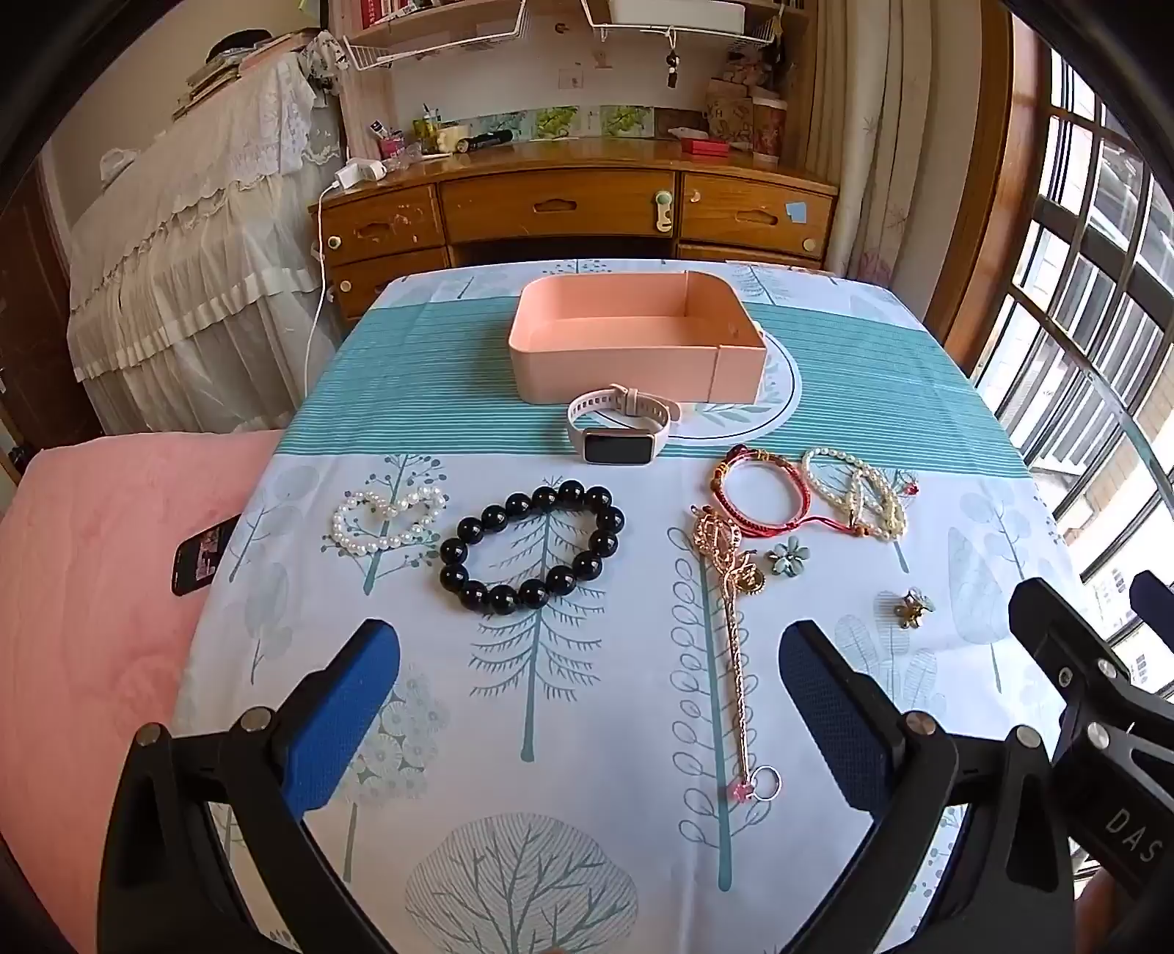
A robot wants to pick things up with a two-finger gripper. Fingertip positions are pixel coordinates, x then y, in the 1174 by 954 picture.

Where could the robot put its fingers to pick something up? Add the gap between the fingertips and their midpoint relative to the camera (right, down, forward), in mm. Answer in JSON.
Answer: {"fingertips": [[603, 421], [623, 489]], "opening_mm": 60, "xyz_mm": [18, -28, 279]}

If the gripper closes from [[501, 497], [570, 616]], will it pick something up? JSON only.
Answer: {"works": true}

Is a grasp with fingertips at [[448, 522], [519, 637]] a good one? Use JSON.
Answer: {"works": true}

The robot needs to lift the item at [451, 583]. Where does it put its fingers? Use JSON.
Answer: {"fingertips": [[503, 495], [569, 617]]}

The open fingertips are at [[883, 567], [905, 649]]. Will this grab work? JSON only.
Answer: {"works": false, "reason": "misses"}

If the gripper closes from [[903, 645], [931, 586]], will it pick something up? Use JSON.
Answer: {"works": true}

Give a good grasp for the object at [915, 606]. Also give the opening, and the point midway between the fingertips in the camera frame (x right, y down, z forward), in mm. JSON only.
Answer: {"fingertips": [[880, 571], [945, 643]], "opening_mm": 61, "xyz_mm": [188, 62, 201]}

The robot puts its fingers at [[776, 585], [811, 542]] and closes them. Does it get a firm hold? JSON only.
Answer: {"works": true}

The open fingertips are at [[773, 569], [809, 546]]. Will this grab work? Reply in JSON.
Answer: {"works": true}

